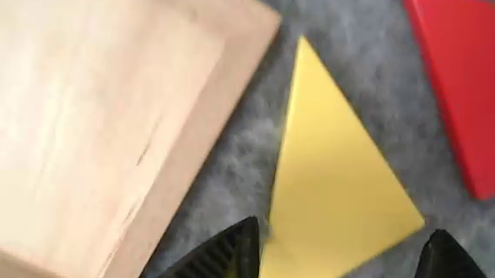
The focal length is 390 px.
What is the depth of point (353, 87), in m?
0.115
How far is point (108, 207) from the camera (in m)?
0.127
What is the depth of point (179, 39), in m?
0.109
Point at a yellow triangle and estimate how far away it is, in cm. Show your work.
Location: (335, 179)
Edge pixels: (274, 180), (413, 203)
Size in the image = √((413 - 274)² + (203 - 180)²) = 141 px
True size ≈ 4.2 cm
Depth = focal length · true size / size in the image = 390 · 4.2 / 141 = 11.6 cm
